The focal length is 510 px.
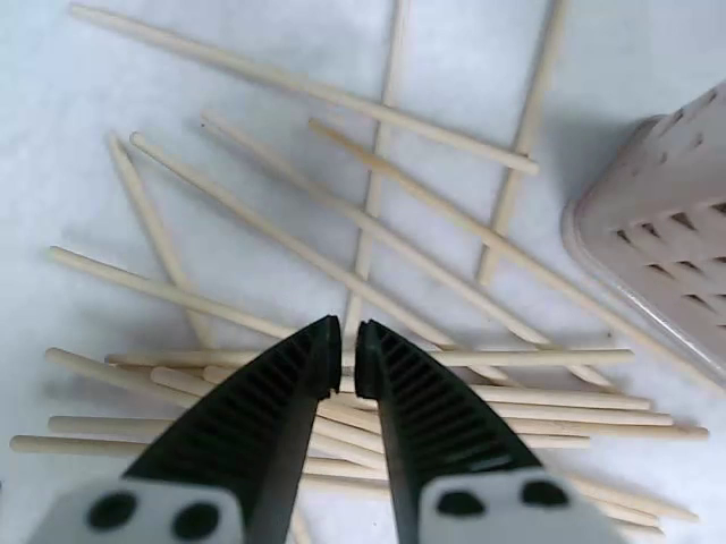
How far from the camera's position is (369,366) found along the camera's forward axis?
0.407ft

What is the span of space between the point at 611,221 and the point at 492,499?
0.127 meters

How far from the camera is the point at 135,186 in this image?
0.194 meters

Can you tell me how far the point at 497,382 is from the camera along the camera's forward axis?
19.8 centimetres

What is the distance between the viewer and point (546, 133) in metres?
0.209

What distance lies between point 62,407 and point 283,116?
0.136m

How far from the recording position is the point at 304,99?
0.667ft

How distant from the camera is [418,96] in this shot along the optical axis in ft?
0.677

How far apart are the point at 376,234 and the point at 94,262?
10.5cm

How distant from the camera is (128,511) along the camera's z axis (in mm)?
70

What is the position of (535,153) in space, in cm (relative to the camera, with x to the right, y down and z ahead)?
(6.6, -4.8, 20.8)

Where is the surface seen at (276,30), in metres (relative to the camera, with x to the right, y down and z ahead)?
(-0.039, -0.097, 0.205)

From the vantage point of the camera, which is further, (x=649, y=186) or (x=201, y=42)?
(x=201, y=42)

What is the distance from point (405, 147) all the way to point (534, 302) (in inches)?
3.15

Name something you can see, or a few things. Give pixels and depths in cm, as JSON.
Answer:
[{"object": "chopsticks", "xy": [351, 308], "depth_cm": 19.6}]

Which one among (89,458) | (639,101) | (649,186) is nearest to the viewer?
(649,186)

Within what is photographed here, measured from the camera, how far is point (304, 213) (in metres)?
0.199

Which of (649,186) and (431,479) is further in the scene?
(649,186)
